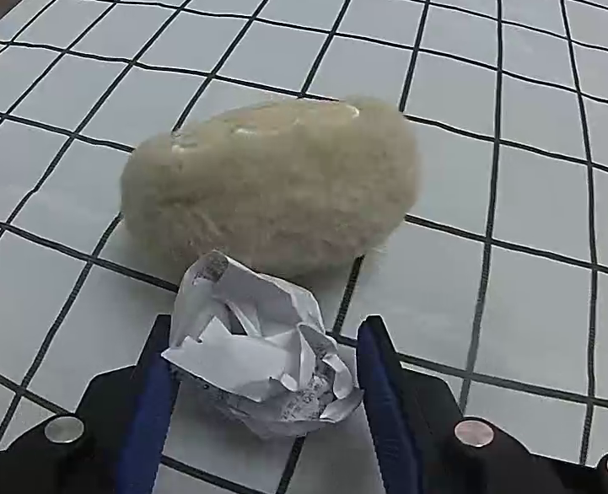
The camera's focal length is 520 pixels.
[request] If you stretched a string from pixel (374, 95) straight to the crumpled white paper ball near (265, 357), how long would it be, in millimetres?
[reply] I get 129 millimetres.
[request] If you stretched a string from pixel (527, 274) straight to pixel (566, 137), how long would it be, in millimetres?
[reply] I get 70 millimetres.
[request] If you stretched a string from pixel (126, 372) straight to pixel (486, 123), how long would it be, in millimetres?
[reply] I get 155 millimetres.
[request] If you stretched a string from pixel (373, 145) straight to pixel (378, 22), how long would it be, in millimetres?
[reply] I get 147 millimetres.
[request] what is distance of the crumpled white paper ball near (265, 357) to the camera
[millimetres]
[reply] It's about 97 millimetres away.
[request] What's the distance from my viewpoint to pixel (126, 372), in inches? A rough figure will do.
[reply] Close to 4 inches.
